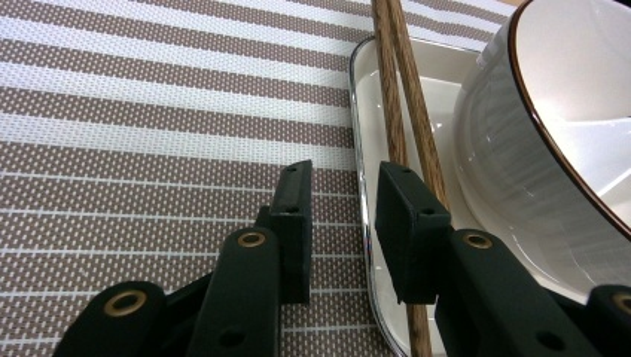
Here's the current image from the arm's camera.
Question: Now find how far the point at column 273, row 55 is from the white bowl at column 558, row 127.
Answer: The distance is about 0.133 m.

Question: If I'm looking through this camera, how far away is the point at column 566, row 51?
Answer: Close to 0.131 m.

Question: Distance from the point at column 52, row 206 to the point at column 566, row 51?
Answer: The distance is about 0.202 m.

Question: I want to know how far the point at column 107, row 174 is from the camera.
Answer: 0.114 m from the camera.

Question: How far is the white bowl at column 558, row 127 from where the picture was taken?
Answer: That's 0.138 m.

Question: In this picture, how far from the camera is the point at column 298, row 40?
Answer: Depth: 0.165 m.

